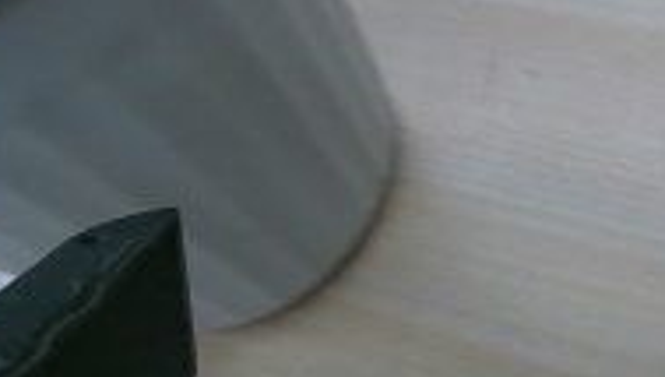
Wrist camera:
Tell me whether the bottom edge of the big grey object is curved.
Yes, its bottom edge is rounded.
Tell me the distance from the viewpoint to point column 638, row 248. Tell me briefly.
15.0 centimetres from the camera.
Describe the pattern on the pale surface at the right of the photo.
fine, light wood grain
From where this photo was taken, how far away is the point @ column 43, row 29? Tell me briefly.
Depth: 8.5 centimetres.
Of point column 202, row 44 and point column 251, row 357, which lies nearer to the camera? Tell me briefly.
I'd say point column 202, row 44.
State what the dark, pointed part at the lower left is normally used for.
It looks like a gripper finger, which is used for grasping and holding things.
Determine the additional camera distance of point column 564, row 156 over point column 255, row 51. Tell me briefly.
Something like 5.4 centimetres.
